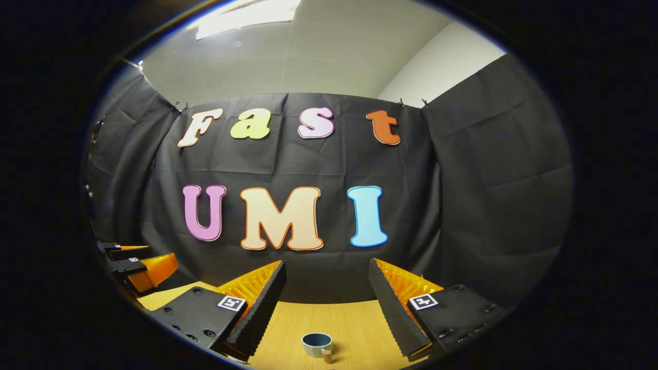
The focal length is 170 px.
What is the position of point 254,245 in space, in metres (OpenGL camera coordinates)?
(-0.335, -0.285, -0.641)

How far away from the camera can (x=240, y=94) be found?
2191mm

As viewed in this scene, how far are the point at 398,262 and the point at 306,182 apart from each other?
25.48 inches

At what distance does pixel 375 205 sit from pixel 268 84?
2.830 metres

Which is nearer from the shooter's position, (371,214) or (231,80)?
(371,214)

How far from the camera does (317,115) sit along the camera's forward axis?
94.0 centimetres

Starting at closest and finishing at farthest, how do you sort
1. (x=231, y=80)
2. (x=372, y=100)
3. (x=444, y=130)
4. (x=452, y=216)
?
1. (x=452, y=216)
2. (x=444, y=130)
3. (x=372, y=100)
4. (x=231, y=80)

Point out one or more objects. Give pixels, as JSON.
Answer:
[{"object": "cup", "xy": [317, 344]}]

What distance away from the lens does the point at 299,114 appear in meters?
0.921

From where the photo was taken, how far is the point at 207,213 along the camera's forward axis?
612 mm

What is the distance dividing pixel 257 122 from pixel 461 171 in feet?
4.127

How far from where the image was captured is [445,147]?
899mm

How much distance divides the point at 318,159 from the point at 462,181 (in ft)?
2.772

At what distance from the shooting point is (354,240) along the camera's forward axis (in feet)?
2.323

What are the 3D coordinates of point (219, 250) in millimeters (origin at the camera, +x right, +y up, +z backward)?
(-522, -326, -597)

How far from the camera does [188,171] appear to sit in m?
0.619

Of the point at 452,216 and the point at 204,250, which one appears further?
the point at 452,216

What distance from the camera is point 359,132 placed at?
93.6 cm
